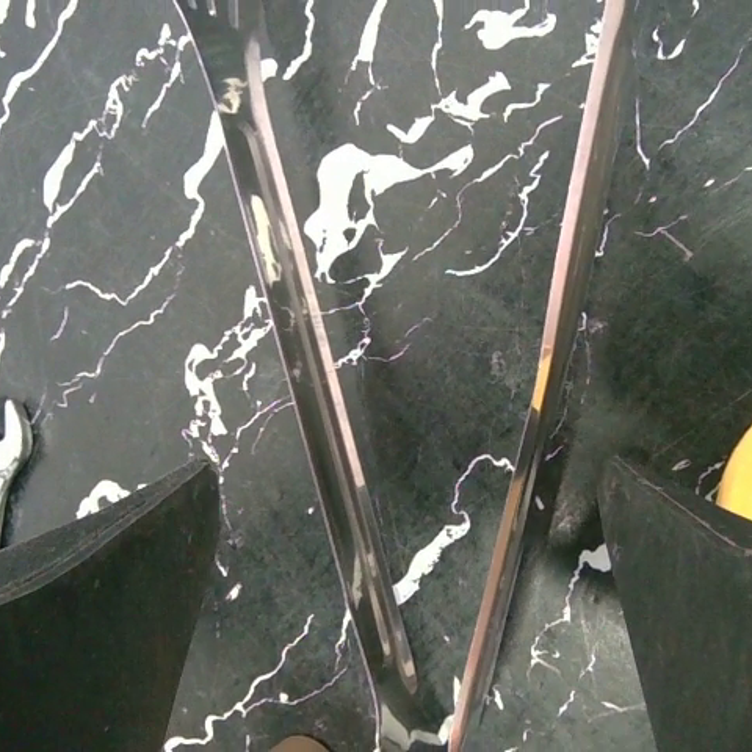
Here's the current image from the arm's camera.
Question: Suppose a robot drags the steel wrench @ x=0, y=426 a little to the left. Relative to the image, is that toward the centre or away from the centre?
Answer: Away from the centre.

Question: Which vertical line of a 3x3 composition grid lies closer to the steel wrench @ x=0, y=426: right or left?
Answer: Left.

